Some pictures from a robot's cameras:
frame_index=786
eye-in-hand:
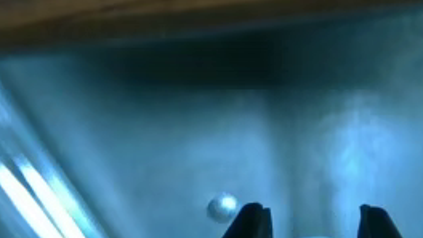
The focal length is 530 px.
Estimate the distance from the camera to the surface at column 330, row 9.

Around 12.2 cm.

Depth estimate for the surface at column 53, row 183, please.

Looks like 15.4 cm.

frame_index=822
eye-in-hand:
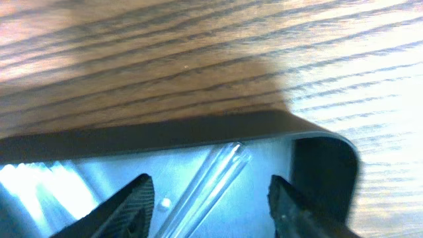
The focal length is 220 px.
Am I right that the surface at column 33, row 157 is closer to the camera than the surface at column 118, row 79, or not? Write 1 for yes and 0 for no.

1

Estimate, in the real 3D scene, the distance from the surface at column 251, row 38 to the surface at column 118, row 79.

I'd say 6.8 cm.

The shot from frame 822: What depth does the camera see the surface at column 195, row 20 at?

Close to 9.9 cm.

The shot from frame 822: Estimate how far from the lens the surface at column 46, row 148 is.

Depth: 8.7 cm.

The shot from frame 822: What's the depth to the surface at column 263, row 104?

That's 11.6 cm.

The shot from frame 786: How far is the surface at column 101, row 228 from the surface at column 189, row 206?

Around 2.6 cm.

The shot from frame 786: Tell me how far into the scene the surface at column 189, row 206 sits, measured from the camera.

The camera is 15.2 cm from the surface at column 189, row 206.

